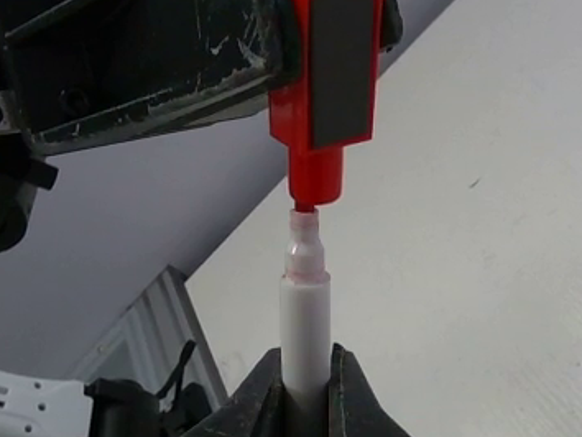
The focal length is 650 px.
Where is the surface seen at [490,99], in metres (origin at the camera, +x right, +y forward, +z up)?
(0.186, 0.604, 0.110)

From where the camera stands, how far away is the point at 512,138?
0.561 m

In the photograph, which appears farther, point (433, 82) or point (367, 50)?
point (433, 82)

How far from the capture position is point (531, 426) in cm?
41.6

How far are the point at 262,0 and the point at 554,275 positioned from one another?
0.429m

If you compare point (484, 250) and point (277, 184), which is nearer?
point (484, 250)

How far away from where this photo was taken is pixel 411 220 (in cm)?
58.9

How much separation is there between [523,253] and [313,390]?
415 mm

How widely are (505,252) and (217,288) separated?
1.144 feet

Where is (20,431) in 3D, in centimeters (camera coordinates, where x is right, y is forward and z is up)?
(-19.3, 46.0, -15.2)

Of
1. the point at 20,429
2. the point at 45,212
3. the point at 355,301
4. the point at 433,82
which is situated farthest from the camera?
the point at 45,212

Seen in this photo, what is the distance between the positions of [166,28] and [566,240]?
1.399 feet

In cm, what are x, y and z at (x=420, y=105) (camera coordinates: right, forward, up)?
(13.2, 66.5, 11.4)

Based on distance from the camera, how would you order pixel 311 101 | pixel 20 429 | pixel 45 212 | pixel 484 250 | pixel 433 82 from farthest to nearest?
pixel 45 212 > pixel 433 82 > pixel 484 250 > pixel 20 429 > pixel 311 101

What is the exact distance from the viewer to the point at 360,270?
1.971 feet

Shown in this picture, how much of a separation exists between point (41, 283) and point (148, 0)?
71.1 cm

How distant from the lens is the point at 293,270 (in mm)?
112

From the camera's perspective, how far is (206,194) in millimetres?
786

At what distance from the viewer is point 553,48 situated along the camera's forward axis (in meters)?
0.583

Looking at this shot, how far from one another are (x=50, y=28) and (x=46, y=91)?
0.014 metres

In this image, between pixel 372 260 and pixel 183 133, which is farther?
pixel 183 133

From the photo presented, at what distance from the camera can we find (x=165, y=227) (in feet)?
2.589

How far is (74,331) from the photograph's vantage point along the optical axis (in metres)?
0.819
